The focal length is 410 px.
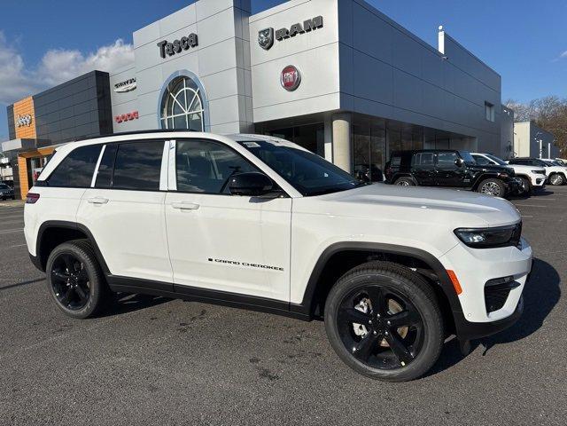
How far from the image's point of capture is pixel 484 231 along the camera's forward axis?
2.63 metres

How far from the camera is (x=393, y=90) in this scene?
66.9 feet

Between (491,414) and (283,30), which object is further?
(283,30)

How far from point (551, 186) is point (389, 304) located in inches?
979

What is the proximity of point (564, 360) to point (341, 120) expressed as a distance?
49.6 ft

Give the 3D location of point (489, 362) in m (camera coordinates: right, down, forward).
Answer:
(1.54, 1.12, 3.08)

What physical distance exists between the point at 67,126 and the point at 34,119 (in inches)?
256

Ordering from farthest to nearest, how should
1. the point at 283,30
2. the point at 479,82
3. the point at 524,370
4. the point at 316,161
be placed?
1. the point at 479,82
2. the point at 283,30
3. the point at 316,161
4. the point at 524,370

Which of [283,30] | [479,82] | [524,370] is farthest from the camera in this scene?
[479,82]

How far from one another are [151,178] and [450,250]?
261 cm

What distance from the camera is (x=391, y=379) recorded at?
2.84 metres

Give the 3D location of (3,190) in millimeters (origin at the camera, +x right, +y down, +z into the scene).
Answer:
(-25860, -2090, 38062)

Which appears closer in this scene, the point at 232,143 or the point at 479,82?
the point at 232,143

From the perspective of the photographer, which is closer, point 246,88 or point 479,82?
point 246,88

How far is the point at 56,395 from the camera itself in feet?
9.27

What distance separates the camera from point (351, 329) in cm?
303

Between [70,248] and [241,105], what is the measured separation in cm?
1505

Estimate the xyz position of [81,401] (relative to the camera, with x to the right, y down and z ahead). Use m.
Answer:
(-1.34, 1.25, 2.74)

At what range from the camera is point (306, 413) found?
101 inches

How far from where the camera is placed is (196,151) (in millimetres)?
3643

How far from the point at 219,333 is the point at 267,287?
0.90 m

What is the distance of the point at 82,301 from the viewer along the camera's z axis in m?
4.25

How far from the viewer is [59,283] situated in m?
4.37
